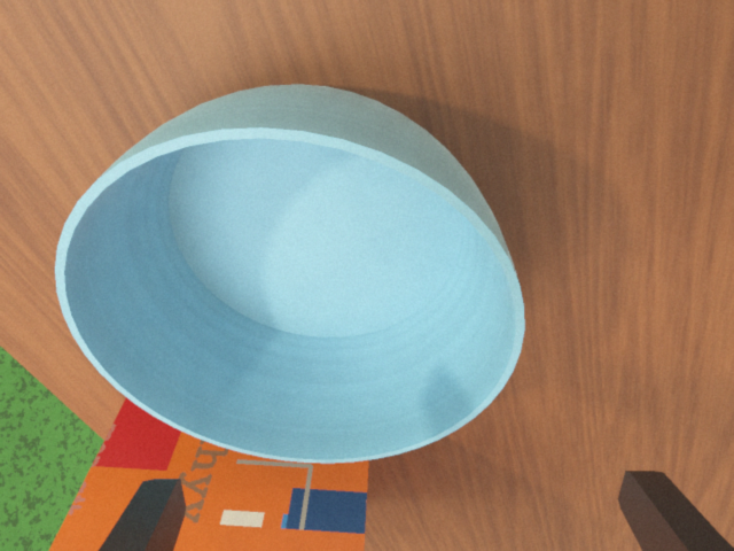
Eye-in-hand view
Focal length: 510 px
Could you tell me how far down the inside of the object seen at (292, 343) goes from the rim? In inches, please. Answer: 1.9 in
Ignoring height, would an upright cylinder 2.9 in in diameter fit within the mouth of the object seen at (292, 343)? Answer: yes
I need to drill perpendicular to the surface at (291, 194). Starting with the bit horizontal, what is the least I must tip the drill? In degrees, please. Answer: 90°
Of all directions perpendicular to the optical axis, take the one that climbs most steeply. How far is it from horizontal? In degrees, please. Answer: 40°
